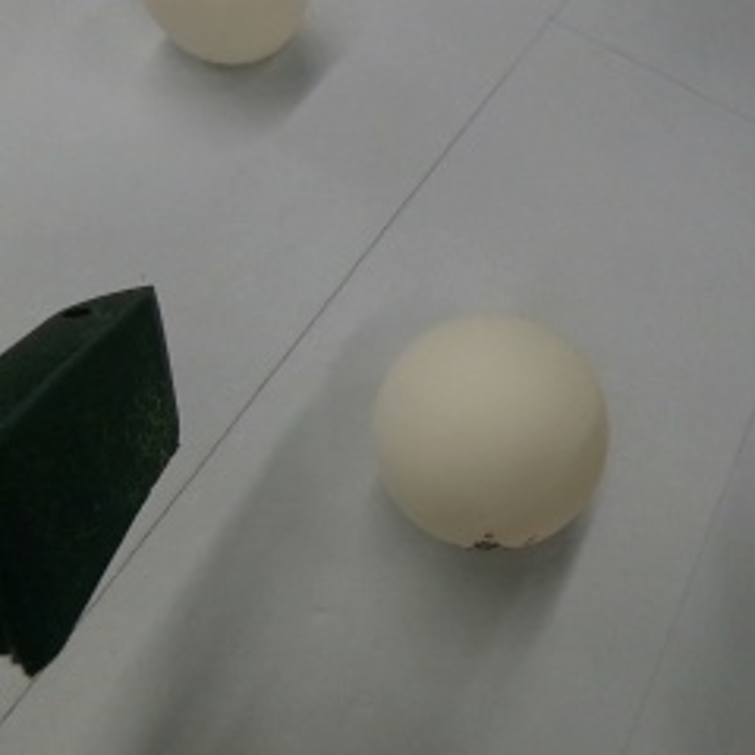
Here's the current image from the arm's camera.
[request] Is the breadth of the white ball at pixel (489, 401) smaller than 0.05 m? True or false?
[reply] True
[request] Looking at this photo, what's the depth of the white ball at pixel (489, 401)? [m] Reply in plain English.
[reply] Close to 0.102 m.
